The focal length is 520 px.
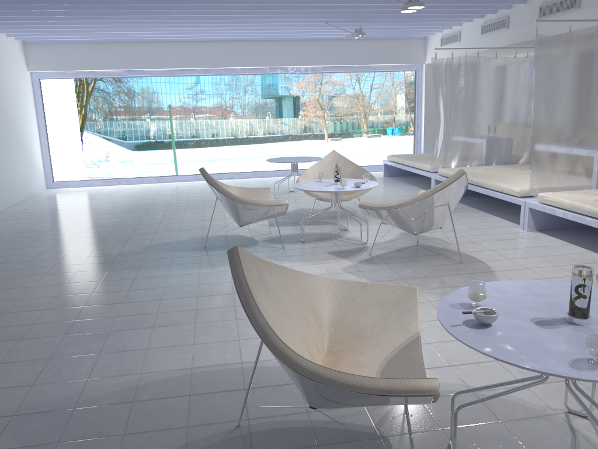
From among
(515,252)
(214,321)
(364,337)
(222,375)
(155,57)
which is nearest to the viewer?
(364,337)

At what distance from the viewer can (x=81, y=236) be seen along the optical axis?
217 inches

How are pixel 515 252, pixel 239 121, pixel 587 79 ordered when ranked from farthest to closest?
pixel 239 121 → pixel 587 79 → pixel 515 252

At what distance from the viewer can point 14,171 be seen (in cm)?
782

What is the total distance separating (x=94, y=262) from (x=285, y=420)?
3.00 m

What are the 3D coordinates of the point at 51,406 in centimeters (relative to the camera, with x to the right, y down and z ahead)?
(-110, 81, 231)

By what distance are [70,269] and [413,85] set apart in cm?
918

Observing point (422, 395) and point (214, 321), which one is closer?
point (422, 395)

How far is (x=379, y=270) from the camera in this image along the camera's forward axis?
4040 millimetres

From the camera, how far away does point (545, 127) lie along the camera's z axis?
4.98 m

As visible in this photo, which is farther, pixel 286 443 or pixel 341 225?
pixel 341 225

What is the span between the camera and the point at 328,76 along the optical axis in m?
11.2

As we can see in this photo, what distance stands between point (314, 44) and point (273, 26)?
1693 millimetres

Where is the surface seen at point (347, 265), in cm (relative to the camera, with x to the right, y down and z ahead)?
(39, 33, 420)

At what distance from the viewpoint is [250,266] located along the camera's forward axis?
1964mm

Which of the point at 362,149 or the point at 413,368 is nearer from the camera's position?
the point at 413,368

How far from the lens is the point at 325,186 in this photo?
4882mm

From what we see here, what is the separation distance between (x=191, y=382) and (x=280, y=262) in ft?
6.40

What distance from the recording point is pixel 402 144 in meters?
11.8

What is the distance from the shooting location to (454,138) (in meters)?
7.19

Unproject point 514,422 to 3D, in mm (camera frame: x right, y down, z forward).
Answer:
(865, 795, 2076)

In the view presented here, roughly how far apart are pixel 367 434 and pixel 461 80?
5.99 m

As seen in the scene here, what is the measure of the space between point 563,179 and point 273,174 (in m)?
5.65
